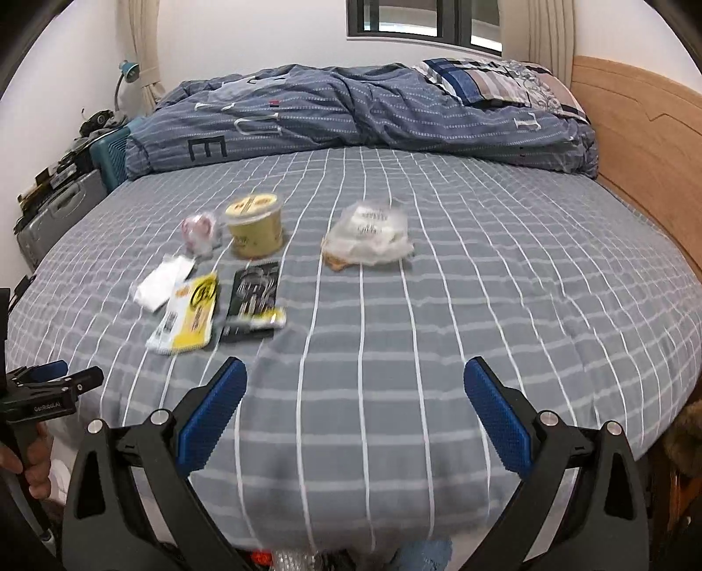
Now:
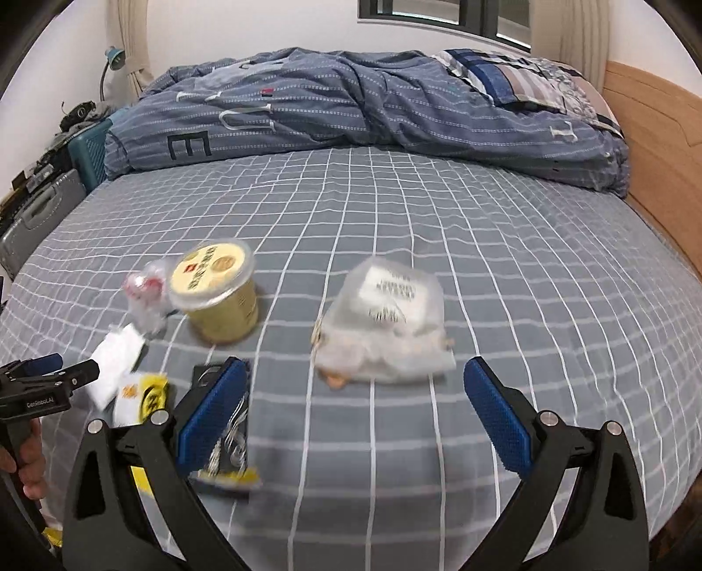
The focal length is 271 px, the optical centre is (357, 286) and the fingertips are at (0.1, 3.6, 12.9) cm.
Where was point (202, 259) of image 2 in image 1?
[247, 201]
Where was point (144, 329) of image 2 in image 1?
[196, 252]
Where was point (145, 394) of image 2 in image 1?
[196, 290]
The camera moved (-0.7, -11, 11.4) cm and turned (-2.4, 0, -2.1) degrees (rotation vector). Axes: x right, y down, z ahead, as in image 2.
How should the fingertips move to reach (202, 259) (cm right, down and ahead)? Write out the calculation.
Same point in image 1: (247, 201)
Lens distortion: too large to triangulate
Depth by eye: about 21.5 cm
Right of the camera: about -14.0 cm
Down from the camera: about -2.4 cm
From the fingertips = (right, down, depth) - fingertips = (-14.0, -2.4, 21.5) - (0.1, 3.6, 12.9) = (-14.1, -6.0, 8.6) cm
Would the fingertips close on that exact spot? no
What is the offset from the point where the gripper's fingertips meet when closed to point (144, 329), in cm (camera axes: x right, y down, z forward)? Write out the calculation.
Same point in image 1: (196, 252)
Lens distortion: too large to triangulate
Depth by eye: about 21.6 cm
Right of the camera: about -22.3 cm
Down from the camera: about 4.4 cm
From the fingertips = (right, down, depth) - fingertips = (-22.3, 4.4, 21.6) - (0.1, 3.6, 12.9) = (-22.4, 0.8, 8.7) cm
Would the fingertips close on that exact spot? no
